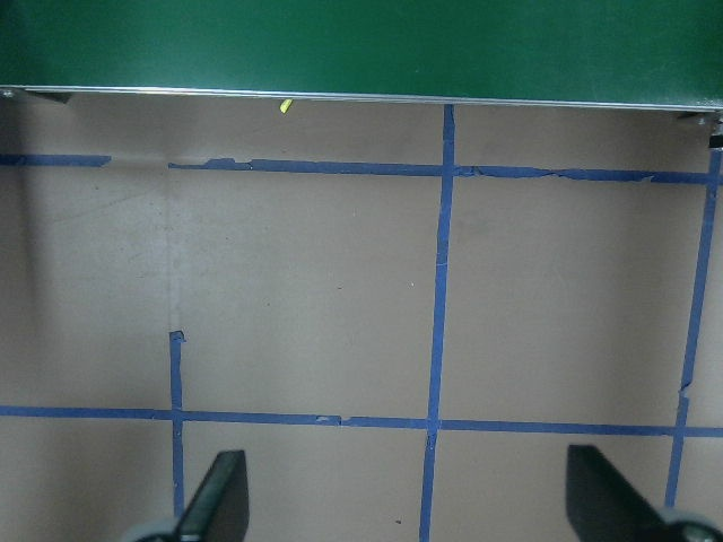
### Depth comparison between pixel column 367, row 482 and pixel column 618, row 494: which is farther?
pixel column 367, row 482

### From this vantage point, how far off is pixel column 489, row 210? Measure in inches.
18.7 in

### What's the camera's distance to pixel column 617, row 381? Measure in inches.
19.7 in

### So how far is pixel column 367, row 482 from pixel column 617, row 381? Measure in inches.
10.3 in

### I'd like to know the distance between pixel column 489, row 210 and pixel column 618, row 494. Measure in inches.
14.8 in

